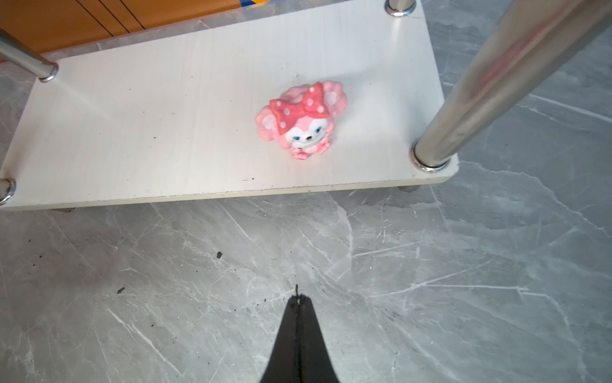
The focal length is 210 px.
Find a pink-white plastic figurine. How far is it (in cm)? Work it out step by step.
Pixel: (296, 121)
Endpoints: (280, 97), (333, 130)
Span in pixels = sqrt((333 - 280)^2 + (130 - 97)^2) = 62 px
Actual span: about 4.4 cm
Distance = focal length * actual span / span in pixels = 210 * 4.4 / 62 = 14.9 cm
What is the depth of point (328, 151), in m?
0.194
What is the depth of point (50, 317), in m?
0.270
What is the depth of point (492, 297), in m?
0.198
